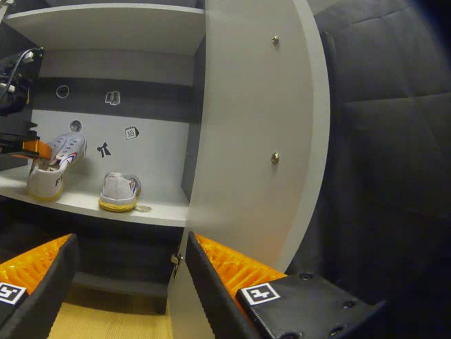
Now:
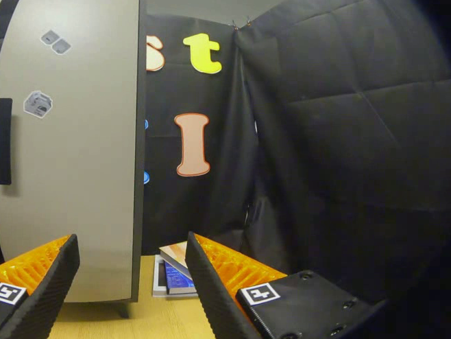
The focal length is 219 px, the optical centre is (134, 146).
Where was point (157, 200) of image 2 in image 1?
hidden
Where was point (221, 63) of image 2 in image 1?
hidden
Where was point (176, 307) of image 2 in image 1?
hidden
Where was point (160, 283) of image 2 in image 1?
hidden
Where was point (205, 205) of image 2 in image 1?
hidden
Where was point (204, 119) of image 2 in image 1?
hidden
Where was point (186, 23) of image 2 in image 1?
hidden
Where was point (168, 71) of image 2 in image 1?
hidden
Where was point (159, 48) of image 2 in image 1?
hidden
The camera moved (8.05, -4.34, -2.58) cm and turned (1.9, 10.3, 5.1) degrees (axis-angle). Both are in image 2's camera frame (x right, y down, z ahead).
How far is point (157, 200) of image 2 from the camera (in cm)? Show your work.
Match in image 1: hidden, so can't triangulate
Estimated depth ≈ 92.9 cm
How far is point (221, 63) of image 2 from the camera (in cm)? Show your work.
Match in image 1: hidden, so can't triangulate
Estimated depth ≈ 103.8 cm
